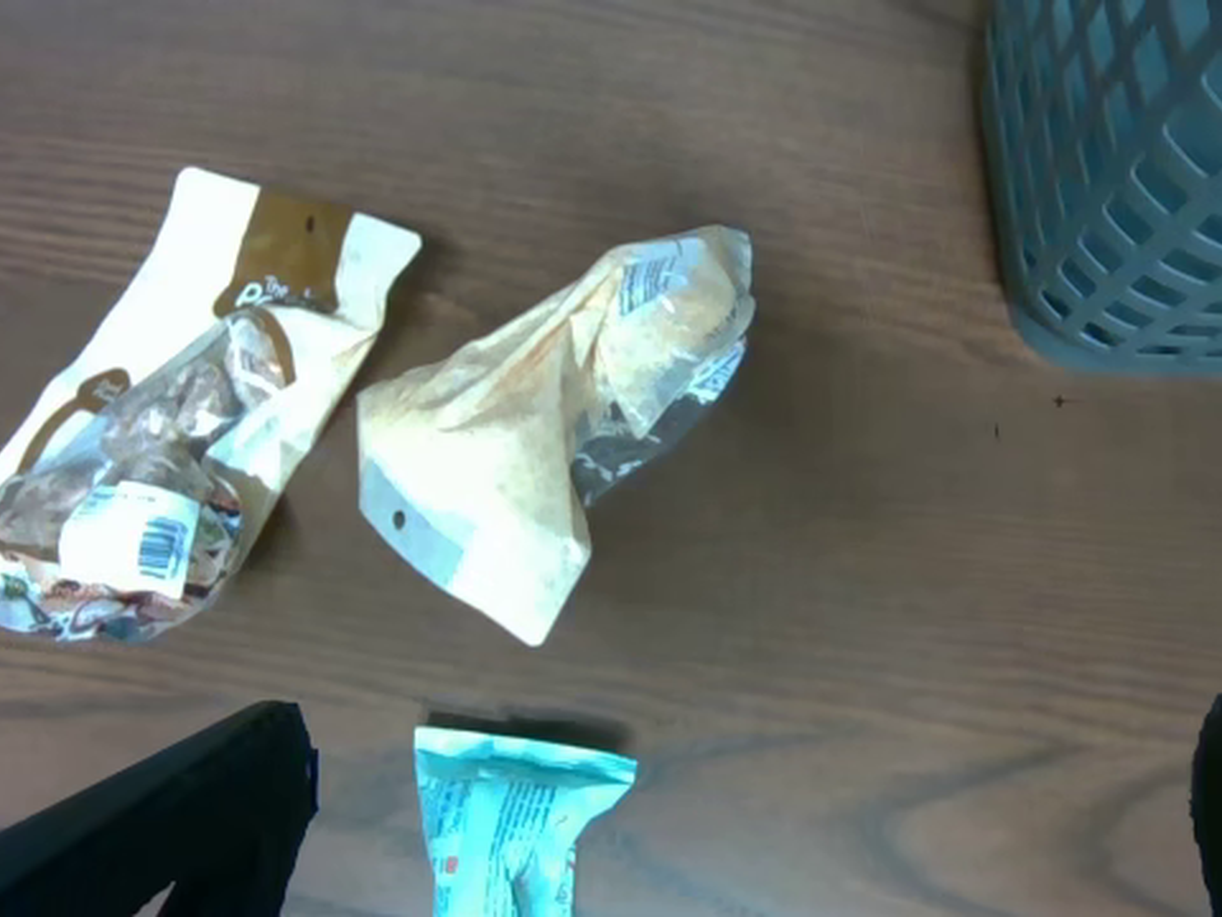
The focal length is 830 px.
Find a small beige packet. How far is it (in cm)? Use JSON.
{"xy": [484, 429], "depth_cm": 31.8}
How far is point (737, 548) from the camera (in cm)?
37.1
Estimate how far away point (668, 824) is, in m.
0.33
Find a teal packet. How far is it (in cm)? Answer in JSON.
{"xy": [512, 790], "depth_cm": 29.2}
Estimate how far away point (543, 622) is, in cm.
30.8
